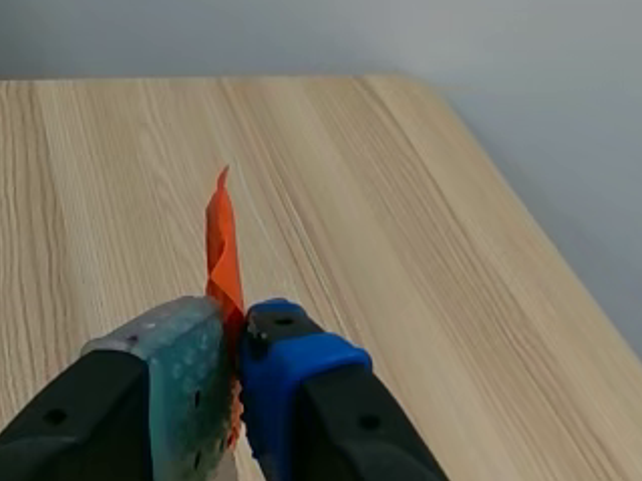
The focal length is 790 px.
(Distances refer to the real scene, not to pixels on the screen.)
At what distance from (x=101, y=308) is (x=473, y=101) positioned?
1.552ft

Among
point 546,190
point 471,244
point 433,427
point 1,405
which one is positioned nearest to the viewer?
point 1,405

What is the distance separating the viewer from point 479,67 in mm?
813

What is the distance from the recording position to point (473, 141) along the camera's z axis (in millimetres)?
772

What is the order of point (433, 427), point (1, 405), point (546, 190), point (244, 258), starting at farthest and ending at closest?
point (546, 190), point (244, 258), point (433, 427), point (1, 405)

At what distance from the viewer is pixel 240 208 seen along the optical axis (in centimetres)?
63.2

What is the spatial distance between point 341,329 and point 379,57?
37.6 cm

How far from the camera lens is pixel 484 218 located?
68.7 cm

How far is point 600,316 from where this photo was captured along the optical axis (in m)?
0.625

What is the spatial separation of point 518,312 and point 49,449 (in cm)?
56.1

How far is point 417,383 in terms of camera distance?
0.537 meters

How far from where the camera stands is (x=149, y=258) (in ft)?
1.876

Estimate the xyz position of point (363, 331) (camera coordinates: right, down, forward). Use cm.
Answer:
(3.0, 6.5, 56.1)

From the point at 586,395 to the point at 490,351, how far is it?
0.246 feet

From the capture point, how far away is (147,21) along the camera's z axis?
881 mm

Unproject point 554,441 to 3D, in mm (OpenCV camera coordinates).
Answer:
(157, 136, 522)

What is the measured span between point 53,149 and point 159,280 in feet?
0.537

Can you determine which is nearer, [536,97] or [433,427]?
[433,427]

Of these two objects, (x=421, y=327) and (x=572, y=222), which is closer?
(x=421, y=327)

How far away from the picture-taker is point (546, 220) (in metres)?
0.891

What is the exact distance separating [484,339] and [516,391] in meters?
0.049

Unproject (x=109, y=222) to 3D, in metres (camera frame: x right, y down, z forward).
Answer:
(-0.158, -0.013, 0.590)

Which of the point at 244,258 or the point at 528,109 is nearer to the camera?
the point at 244,258
